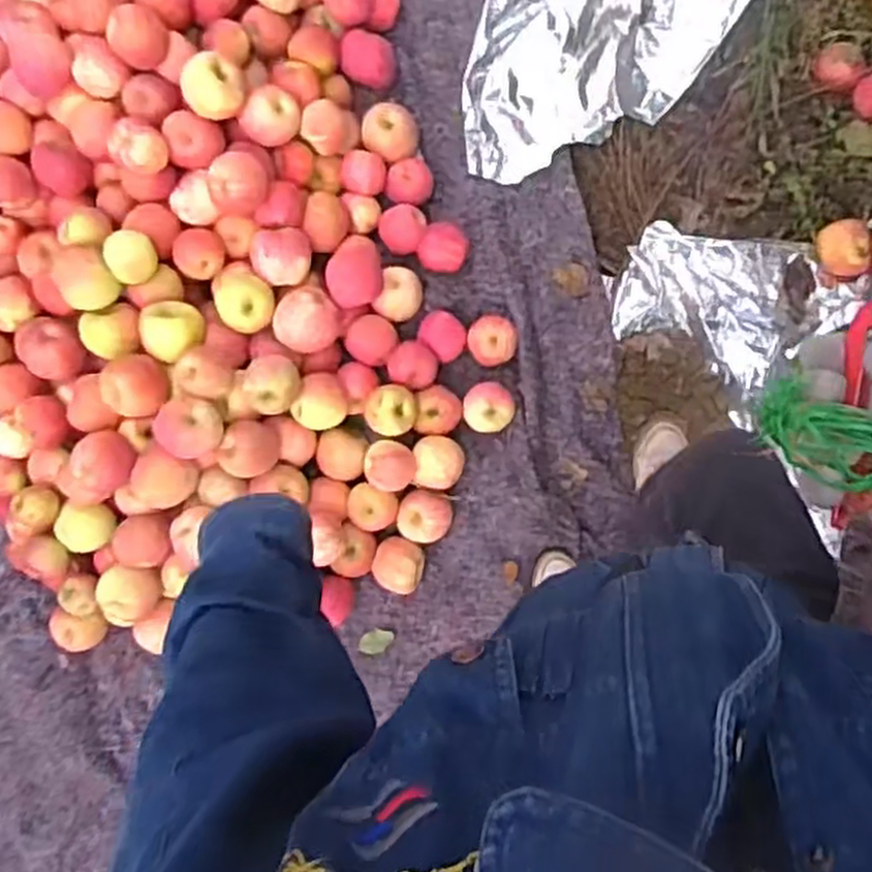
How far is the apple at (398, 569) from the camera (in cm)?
129.8
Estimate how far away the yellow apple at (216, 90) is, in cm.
114.8
